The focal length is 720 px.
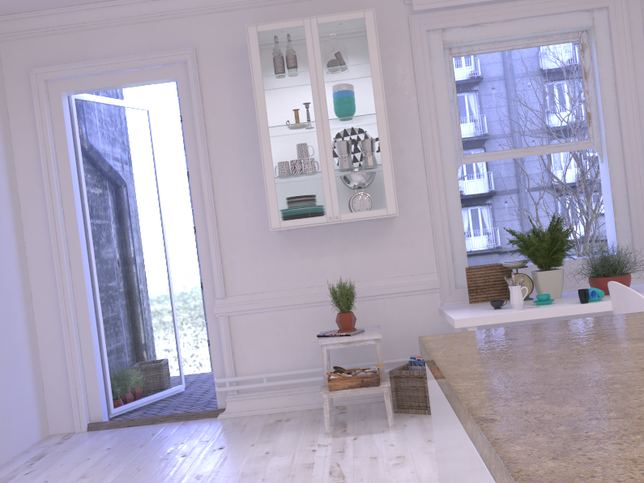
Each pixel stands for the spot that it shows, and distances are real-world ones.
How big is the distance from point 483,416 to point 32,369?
4.56 meters

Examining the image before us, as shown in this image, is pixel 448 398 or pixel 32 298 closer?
pixel 448 398

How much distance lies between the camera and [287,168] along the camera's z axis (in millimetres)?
4576

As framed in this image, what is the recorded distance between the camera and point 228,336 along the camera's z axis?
4.96 meters

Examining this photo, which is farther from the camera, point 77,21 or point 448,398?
point 77,21

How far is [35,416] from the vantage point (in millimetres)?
4879

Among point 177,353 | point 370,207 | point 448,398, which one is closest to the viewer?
point 448,398

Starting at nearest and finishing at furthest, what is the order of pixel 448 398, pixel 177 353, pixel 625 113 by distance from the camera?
pixel 448 398
pixel 625 113
pixel 177 353

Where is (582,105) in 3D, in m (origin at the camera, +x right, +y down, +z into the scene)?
(1.82, -0.94, 5.03)

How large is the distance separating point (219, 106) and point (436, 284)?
1934 millimetres

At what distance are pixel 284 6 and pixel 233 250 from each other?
5.62 feet

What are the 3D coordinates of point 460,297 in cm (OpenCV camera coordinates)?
(95, 38, 491)

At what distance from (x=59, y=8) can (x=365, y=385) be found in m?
3.28

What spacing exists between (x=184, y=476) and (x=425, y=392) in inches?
61.0

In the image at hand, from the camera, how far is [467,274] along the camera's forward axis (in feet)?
15.1

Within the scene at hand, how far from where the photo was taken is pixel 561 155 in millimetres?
8183

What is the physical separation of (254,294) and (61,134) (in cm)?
178

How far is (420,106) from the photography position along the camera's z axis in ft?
16.1

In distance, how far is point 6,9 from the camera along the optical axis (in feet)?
16.0

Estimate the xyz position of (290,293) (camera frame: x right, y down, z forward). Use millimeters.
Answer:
(-219, 362, 4966)

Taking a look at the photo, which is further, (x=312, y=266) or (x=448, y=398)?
(x=312, y=266)

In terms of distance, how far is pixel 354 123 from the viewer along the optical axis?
456 cm

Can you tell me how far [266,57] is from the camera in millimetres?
4583
